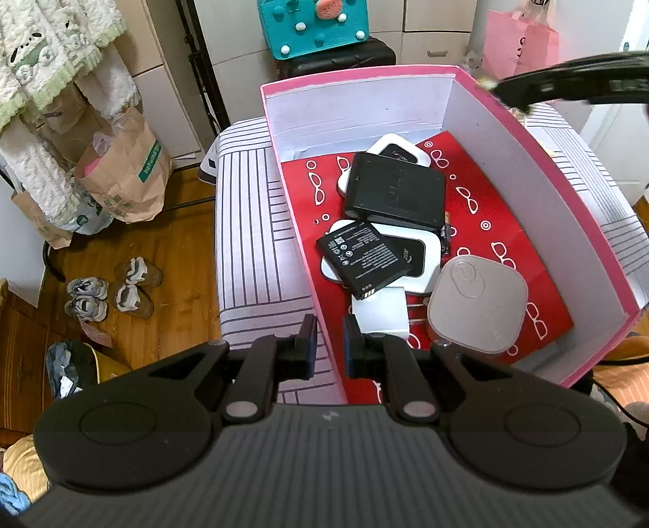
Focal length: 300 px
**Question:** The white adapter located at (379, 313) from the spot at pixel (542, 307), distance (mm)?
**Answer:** 141

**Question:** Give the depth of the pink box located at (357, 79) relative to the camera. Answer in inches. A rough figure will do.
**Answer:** 10

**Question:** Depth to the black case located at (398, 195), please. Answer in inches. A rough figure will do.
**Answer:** 10

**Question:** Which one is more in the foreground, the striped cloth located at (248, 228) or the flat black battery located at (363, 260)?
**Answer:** flat black battery

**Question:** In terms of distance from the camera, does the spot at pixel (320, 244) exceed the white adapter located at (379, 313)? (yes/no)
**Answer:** yes

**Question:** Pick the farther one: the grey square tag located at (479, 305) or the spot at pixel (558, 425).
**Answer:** grey square tag located at (479, 305)

